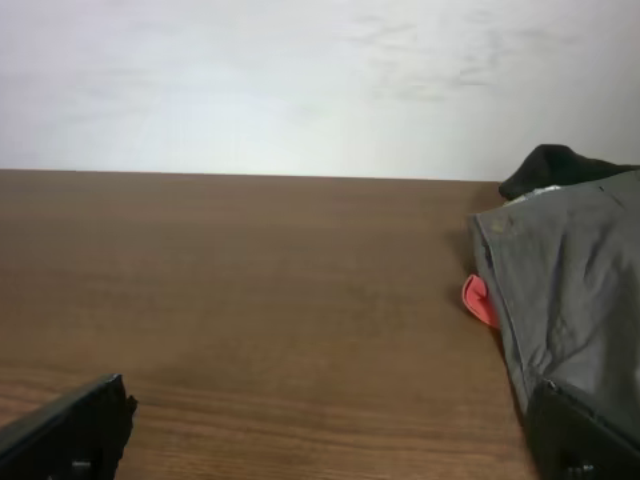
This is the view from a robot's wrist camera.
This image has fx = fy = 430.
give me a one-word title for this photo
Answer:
tabletop
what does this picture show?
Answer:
a brown wooden surface against a pale wall, with some bunched-up cloth on the right and dark gripper fingers at the bottom corners.
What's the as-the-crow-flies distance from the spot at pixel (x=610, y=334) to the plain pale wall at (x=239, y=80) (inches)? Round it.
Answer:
20
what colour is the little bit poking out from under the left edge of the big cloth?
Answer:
pinkish red
